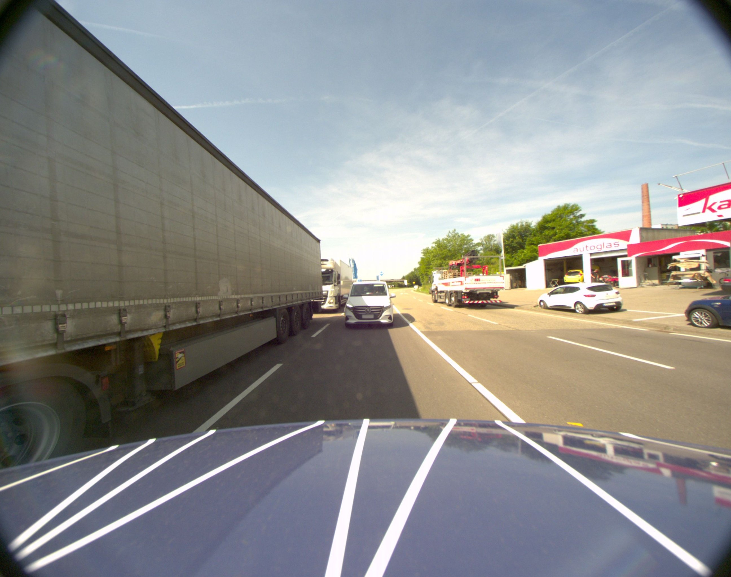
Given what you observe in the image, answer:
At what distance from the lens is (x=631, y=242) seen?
69.4 ft

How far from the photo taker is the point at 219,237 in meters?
4.38

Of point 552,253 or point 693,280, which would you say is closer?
point 693,280

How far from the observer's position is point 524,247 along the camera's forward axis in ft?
133

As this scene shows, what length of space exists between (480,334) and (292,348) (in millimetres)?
6091

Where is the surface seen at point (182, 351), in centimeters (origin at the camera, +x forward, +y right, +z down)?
(400, -287, 94)

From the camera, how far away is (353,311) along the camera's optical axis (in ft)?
31.3

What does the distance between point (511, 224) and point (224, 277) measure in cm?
4686

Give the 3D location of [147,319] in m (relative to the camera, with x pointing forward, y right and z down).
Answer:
(2.92, -2.50, 0.31)

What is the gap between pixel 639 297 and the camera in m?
15.8

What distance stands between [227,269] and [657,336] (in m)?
11.6

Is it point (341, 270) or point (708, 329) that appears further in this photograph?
point (341, 270)

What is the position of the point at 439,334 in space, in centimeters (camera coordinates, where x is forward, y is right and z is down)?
(887, 251, 148)

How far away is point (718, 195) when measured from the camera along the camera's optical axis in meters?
11.2

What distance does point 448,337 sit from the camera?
8.31 meters

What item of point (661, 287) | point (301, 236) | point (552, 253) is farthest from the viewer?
point (552, 253)

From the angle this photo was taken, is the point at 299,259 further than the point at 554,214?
No

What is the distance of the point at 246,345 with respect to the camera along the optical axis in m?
5.19

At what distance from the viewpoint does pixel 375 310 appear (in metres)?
9.40

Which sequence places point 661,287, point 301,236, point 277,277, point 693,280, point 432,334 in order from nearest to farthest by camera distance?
point 277,277, point 432,334, point 301,236, point 693,280, point 661,287

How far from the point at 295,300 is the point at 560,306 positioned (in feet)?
43.8

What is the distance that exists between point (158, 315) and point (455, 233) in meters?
55.6

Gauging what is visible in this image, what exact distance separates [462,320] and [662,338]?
20.5 ft
